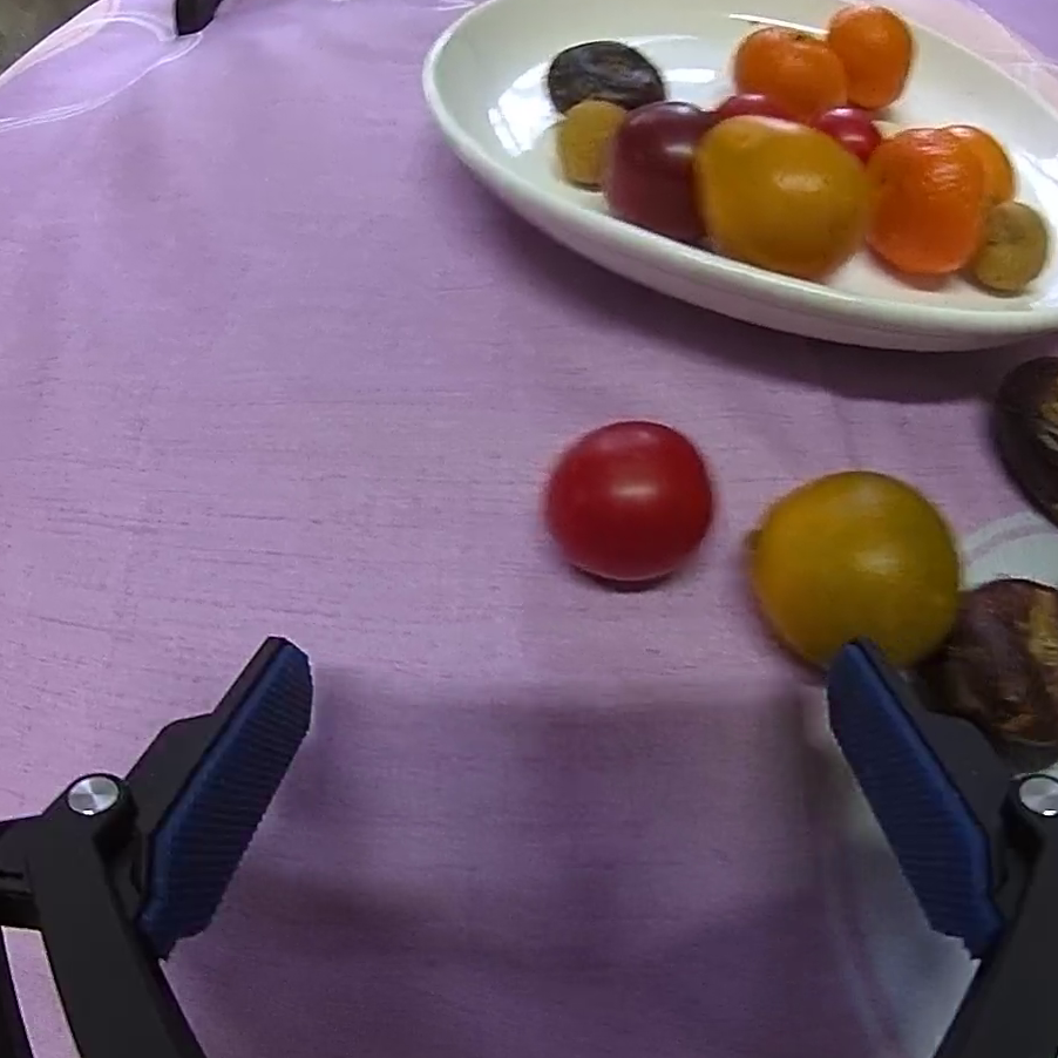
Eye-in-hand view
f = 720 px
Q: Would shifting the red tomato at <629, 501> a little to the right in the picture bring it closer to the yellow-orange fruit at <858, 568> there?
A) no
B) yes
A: B
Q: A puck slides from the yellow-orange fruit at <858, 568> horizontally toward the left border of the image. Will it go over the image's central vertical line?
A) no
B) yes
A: B
